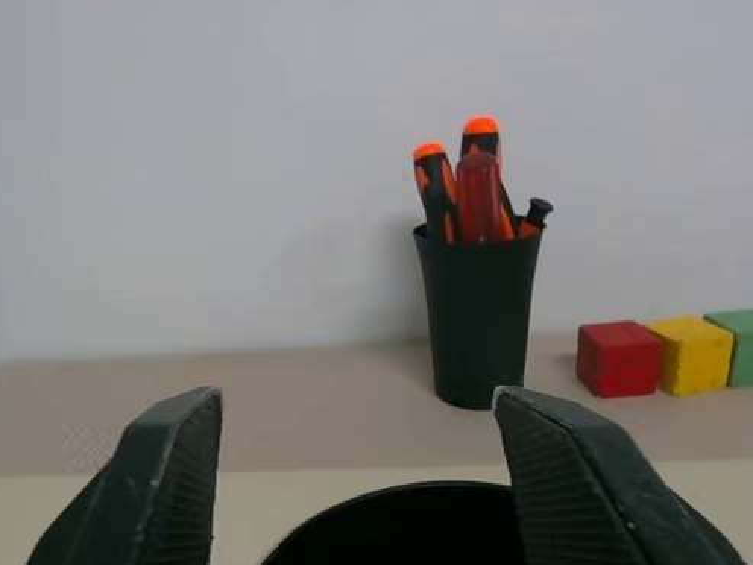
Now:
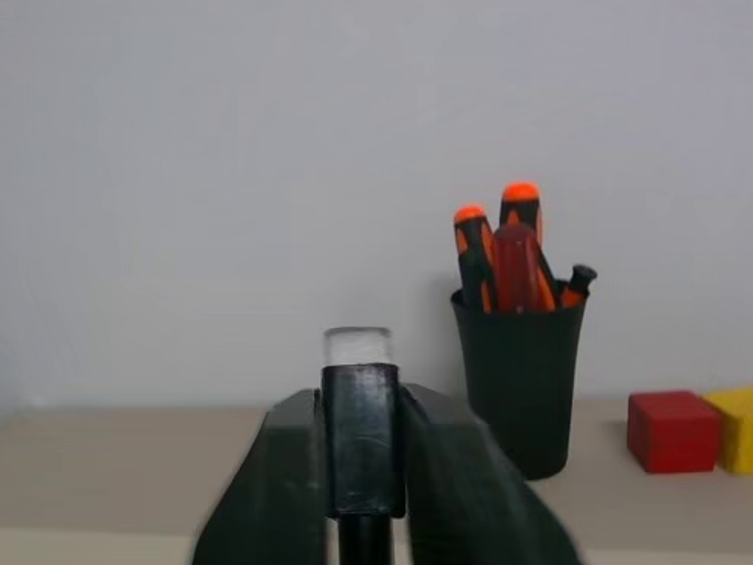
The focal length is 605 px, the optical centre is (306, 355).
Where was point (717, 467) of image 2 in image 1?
[658, 389]
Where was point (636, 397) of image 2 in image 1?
[586, 327]
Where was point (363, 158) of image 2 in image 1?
[322, 97]
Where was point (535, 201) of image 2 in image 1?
[495, 135]
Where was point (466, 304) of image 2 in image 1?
[430, 237]
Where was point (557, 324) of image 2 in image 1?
[516, 253]
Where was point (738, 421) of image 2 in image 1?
[678, 345]
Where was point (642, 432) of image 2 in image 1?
[592, 359]
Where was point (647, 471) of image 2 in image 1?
[596, 396]
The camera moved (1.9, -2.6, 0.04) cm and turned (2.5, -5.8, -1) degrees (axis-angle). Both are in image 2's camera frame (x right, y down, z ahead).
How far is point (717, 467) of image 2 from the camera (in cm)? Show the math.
Match in image 1: (658, 389)
Lens distortion: small
Without the rotation = (658, 389) rotated by (-2.5, 5.8, 1) degrees = (746, 426)
Disparity in y = 426 - 467 = -41 px
Pixels from centre = 426 - 355 = 71 px
Depth = (focal length * move down - pixels from centre * move ahead) / disparity = (605 * (-2.6) - 71 * 0.04) / (-41) = (-1573 - 2.84) / (-41) = -1575.84 / (-41) = 38.4 cm
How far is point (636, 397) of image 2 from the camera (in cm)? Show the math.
Match in image 1: (586, 327)
Lens distortion: small
Without the rotation = (586, 327) rotated by (-2.5, 5.8, 1) degrees = (664, 358)
Disparity in y = 358 - 397 = -39 px
Pixels from centre = 358 - 355 = 3 px
Depth = (focal length * move down - pixels from centre * move ahead) / disparity = (605 * (-2.6) - 3 * 0.04) / (-39) = (-1573 - 0.12) / (-39) = -1573.12 / (-39) = 40.3 cm
